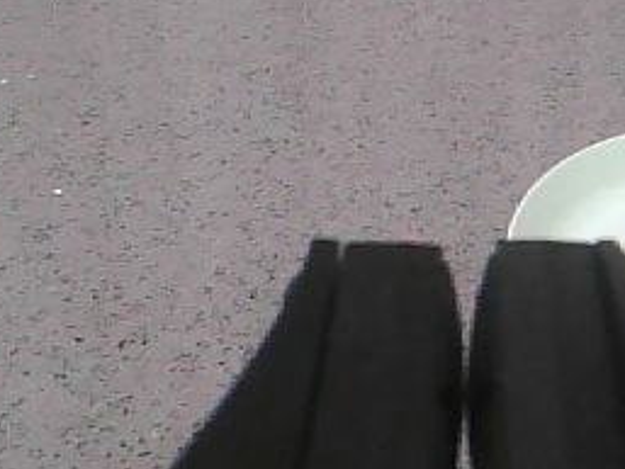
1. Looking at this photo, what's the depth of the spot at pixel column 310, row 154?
Measured from the camera, the spot at pixel column 310, row 154 is 0.492 metres away.
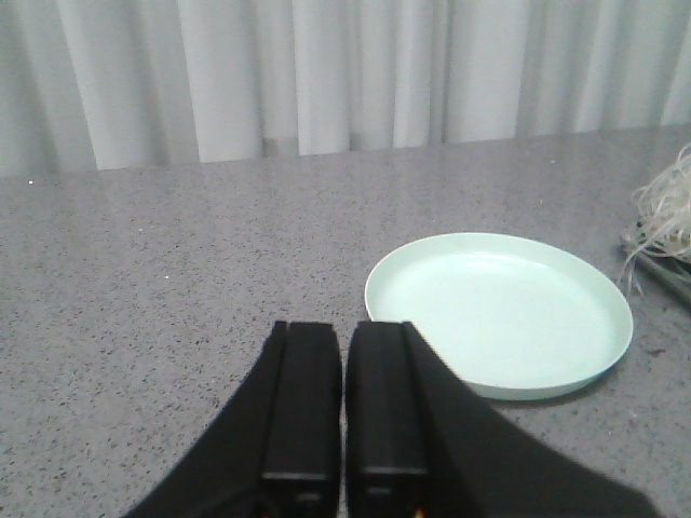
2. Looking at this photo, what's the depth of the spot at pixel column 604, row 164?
Measured from the camera, the spot at pixel column 604, row 164 is 0.650 metres away.
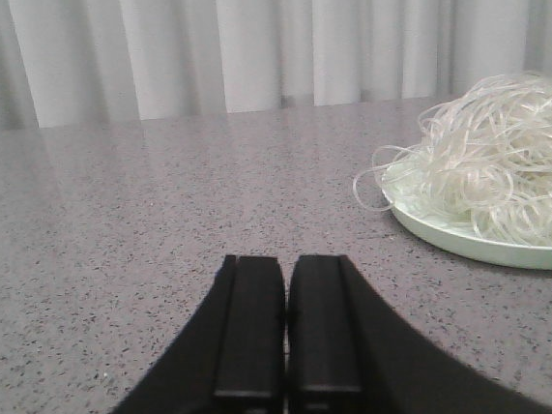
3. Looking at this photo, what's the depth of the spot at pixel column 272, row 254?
Measured from the camera, the spot at pixel column 272, row 254 is 0.319 metres away.
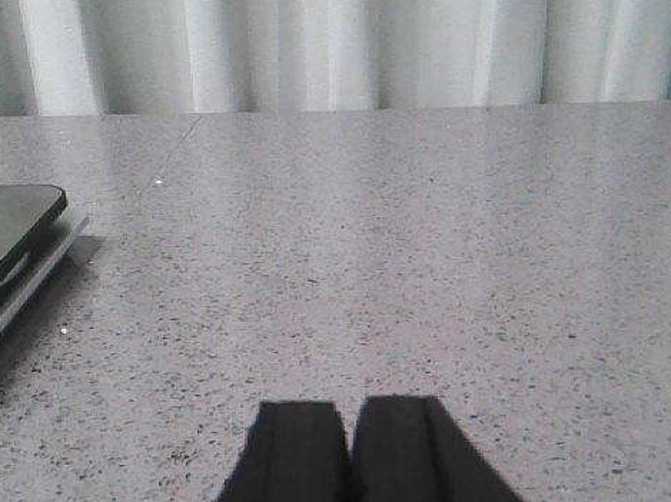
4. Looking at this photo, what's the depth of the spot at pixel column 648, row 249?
Measured from the camera, the spot at pixel column 648, row 249 is 0.380 metres away.
